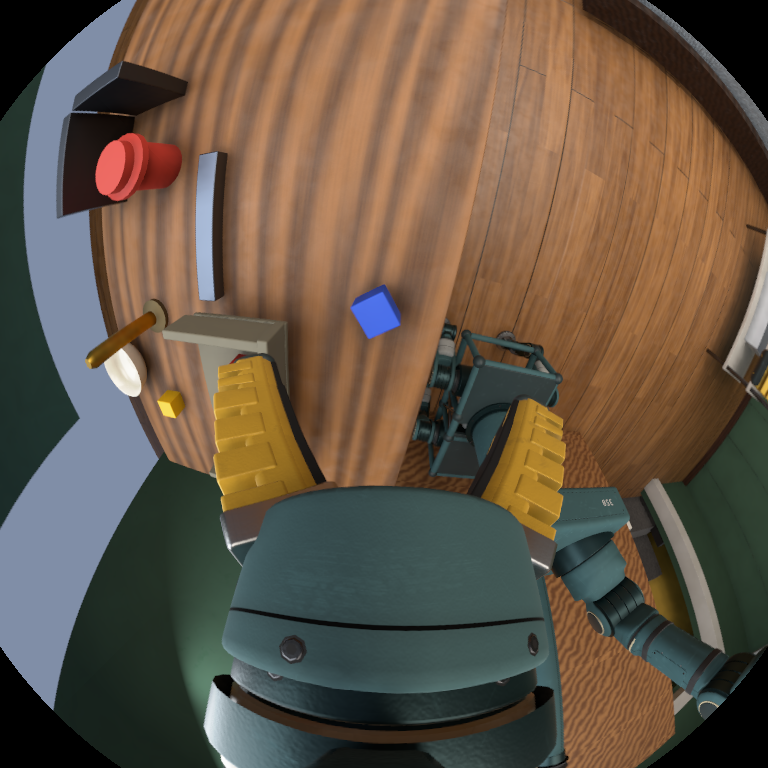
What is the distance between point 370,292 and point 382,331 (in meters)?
0.05

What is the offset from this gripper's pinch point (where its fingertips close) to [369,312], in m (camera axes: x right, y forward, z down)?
(-0.020, 0.189, -0.090)

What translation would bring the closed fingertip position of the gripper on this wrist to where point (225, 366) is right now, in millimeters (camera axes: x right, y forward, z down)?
(-64, -23, -17)

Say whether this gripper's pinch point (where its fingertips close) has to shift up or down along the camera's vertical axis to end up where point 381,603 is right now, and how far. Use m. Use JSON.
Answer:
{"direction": "down", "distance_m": 0.018}

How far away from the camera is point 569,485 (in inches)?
43.53

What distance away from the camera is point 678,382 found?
1.20 meters

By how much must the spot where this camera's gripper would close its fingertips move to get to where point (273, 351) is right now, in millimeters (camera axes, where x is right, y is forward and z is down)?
(-117, 152, -43)

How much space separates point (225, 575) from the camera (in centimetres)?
103.0

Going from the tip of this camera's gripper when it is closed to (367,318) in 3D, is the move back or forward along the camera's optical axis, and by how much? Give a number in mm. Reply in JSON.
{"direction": "forward", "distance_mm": 194}

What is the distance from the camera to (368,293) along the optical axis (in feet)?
1.05

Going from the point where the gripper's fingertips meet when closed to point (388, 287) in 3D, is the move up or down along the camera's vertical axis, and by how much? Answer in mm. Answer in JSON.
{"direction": "up", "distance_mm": 127}

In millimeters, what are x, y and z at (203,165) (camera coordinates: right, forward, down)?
(-216, 213, -262)

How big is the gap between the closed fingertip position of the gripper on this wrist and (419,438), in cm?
85.6

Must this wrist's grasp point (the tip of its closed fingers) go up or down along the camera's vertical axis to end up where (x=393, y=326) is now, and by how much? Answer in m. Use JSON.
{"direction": "up", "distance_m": 0.076}

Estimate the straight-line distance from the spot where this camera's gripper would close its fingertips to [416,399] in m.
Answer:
0.30

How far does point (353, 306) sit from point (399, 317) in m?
0.06

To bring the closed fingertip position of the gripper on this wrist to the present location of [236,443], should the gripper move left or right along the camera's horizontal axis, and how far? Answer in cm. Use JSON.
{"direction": "left", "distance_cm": 4.5}

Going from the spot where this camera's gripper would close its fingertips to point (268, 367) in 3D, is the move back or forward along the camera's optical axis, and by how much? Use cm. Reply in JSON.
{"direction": "back", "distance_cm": 1.7}

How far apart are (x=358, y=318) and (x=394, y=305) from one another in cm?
4.8

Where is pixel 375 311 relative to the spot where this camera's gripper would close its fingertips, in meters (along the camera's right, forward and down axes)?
(-0.014, 0.188, -0.091)
